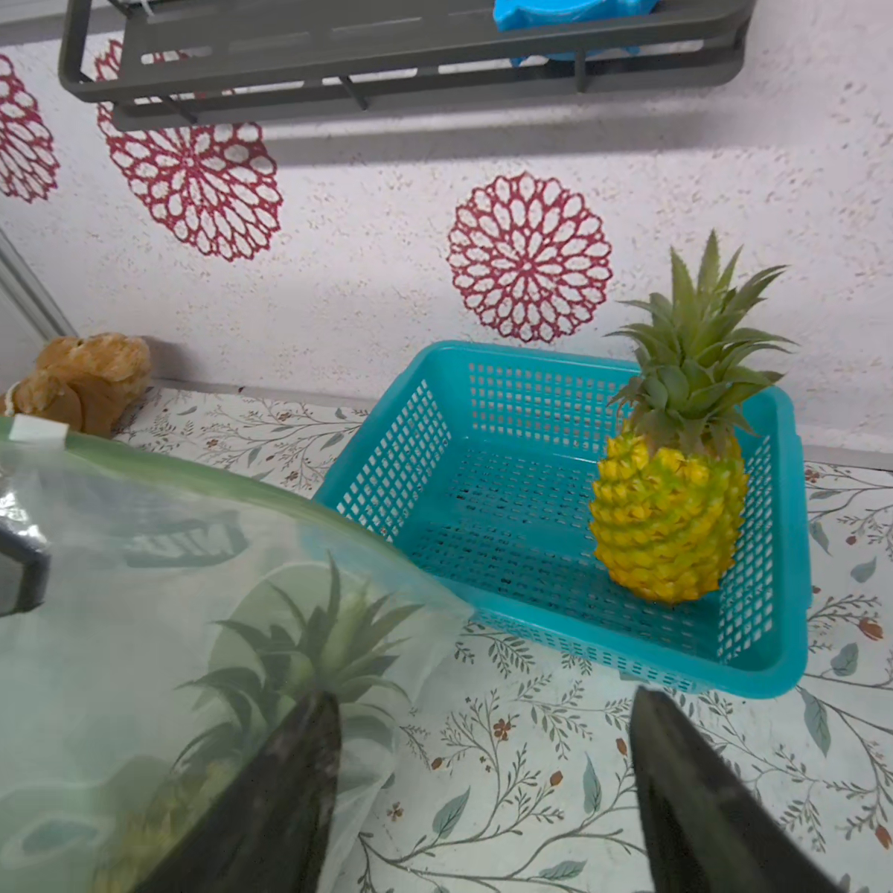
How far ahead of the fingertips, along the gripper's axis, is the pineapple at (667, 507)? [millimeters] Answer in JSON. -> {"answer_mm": 221}
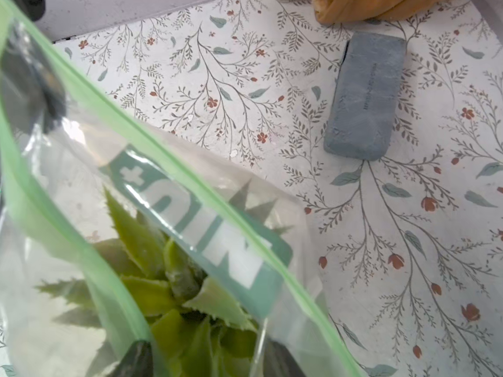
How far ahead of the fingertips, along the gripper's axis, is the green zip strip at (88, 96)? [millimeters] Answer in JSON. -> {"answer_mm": 23}
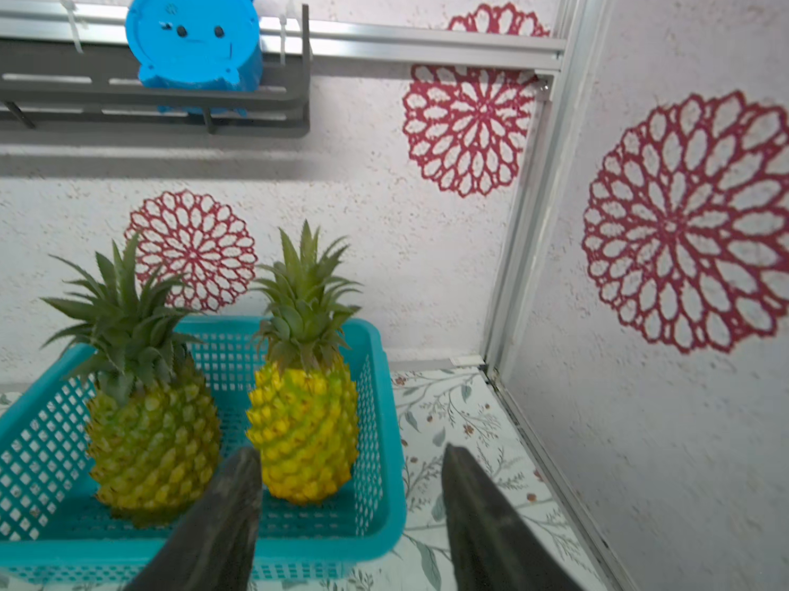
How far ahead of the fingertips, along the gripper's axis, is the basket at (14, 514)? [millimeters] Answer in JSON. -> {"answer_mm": 126}
